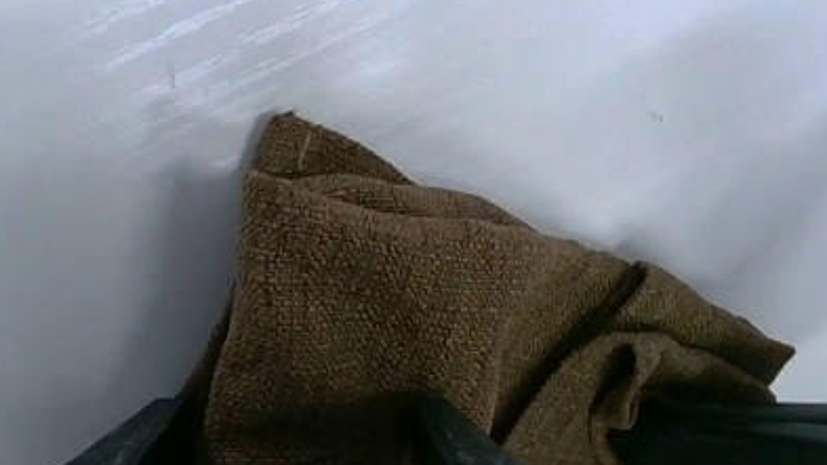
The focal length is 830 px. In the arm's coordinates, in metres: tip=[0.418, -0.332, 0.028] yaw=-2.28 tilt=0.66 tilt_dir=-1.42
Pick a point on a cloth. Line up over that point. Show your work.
Cloth: pixel (384, 291)
Going straight down, the gripper lands at: (299, 408)
Gap right in the image ≈ 0.010 m
Gap up in the image ≈ 0.025 m
Image right, in the arm's axes = (cos(yaw), sin(yaw)) = (cos(-2.28), sin(-2.28)) = (-0.651, -0.759)
Image up, in the arm's axes = (-sin(yaw), cos(yaw)) = (0.759, -0.651)
Move = gap right * image right + gap up * image up = 0.010 * (-0.651, -0.759) + 0.025 * (0.759, -0.651) = (0.012, -0.024) m
Target = tip + move = (0.418, -0.332) + (0.012, -0.024) = (0.430, -0.356) m
Distance to move = sqrt(0.012^2 + (-0.024)^2) = 0.027 m
Already lined up (within 0.02 m)? 0.027 >= 0.02, so no
